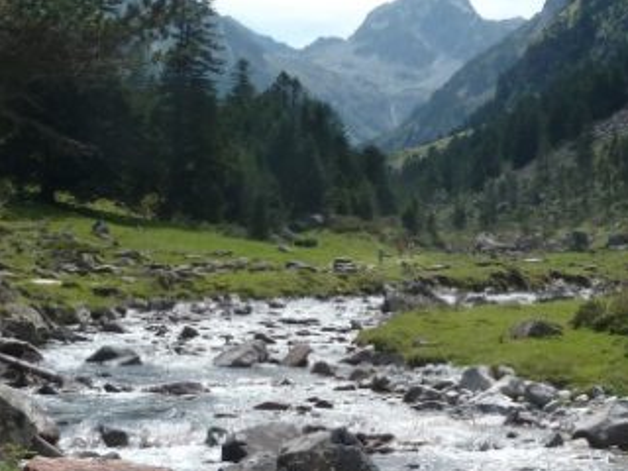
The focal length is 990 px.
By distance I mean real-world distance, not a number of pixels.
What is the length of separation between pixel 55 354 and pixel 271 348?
966cm

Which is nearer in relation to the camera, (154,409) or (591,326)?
(154,409)

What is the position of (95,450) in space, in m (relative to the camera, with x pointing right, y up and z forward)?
(-5.56, -5.51, 26.70)

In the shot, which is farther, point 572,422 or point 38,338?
point 38,338

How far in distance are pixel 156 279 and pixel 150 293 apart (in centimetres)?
367

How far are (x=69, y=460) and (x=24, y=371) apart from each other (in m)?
18.9

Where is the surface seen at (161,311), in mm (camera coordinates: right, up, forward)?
(-8854, -4406, 60253)

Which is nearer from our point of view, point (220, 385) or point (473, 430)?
point (473, 430)

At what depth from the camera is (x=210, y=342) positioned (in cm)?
4985

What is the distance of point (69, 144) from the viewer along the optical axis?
92.5 ft

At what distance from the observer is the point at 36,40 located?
2613 centimetres

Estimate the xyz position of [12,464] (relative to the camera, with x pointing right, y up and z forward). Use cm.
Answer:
(-630, -480, 2212)

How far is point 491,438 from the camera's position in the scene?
29.2 meters

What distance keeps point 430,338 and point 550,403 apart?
47.3 ft

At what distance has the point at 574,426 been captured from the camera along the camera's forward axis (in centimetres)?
2929

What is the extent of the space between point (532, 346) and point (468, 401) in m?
8.65

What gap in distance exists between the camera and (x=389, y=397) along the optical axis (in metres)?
36.7

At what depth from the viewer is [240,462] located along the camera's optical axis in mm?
23418

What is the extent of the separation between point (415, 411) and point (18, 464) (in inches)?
599

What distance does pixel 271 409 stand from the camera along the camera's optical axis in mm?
33481

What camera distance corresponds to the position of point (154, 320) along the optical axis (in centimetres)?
5619

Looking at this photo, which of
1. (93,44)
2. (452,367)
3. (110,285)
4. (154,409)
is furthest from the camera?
(110,285)

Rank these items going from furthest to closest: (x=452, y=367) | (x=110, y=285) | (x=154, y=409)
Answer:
(x=110, y=285) → (x=452, y=367) → (x=154, y=409)
